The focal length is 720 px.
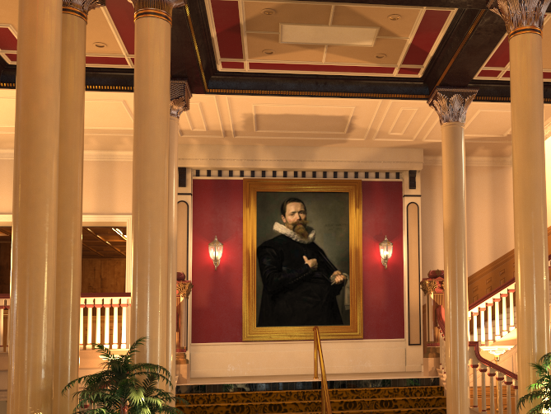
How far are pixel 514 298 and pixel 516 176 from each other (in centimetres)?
872

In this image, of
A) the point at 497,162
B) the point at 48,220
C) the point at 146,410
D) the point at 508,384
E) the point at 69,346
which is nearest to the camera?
the point at 146,410

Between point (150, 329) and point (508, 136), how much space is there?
9.91 m

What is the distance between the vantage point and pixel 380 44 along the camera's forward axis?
1019 centimetres

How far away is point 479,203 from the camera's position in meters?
15.9

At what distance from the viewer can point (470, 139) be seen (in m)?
14.8

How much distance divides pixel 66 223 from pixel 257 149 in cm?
842

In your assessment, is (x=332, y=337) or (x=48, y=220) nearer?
(x=48, y=220)

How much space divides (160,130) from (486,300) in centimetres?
663

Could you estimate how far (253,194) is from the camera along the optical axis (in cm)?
1559

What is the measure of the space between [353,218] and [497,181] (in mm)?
3485

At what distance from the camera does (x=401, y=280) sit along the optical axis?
1526cm

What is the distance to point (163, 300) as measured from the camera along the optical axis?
23.6 feet

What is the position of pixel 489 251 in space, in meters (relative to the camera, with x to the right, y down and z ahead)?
(4.81, 0.97, 15.64)

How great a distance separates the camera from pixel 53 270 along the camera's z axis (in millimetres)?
6459

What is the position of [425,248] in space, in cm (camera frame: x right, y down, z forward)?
(333, 90, 1565)

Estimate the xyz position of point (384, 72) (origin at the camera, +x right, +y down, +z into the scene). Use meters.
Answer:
(1.65, -2.04, 11.17)

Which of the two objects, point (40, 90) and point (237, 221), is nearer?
point (40, 90)

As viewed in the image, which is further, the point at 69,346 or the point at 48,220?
the point at 69,346

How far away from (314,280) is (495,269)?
4.11 metres

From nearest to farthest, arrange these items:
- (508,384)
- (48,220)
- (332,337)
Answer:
(48,220) < (508,384) < (332,337)

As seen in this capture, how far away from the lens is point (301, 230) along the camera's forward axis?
15.5m

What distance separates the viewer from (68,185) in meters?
7.35
